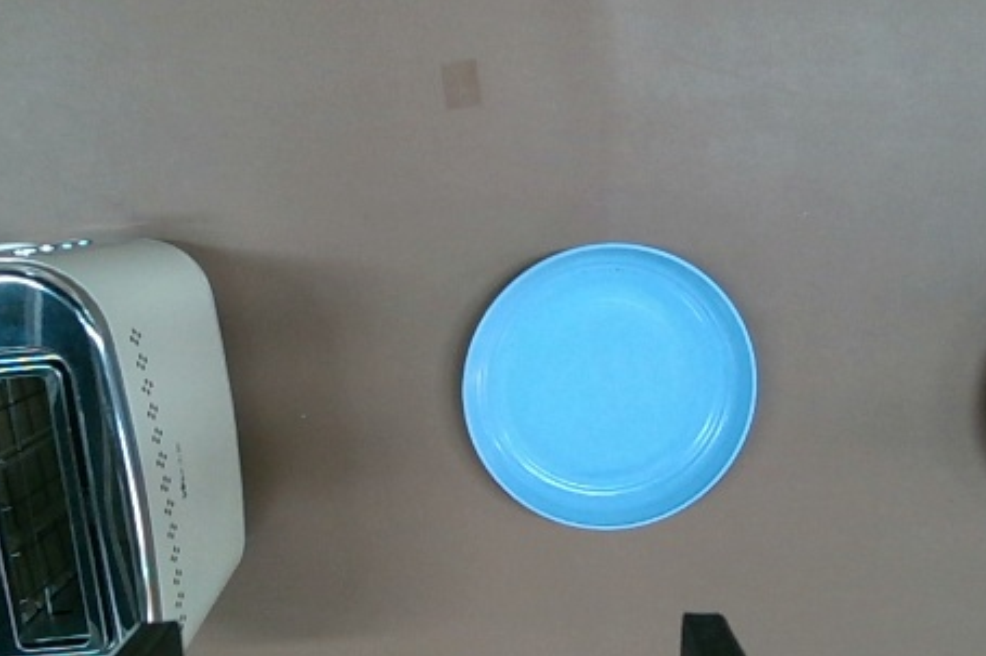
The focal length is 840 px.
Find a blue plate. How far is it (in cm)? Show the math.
Position in the image: (607, 386)
Edge pixels: (464, 387), (755, 387)
Span in pixels = 755 - 464 = 291 px
True span ≈ 19.7 cm
Distance = focal length · true span / span in pixels = 840 · 19.7 / 291 = 56.9 cm
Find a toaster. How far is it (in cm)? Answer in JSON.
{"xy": [63, 358], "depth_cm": 39.1}
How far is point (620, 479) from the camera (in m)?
0.589
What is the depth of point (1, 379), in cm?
39.3
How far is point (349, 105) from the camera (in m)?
0.552
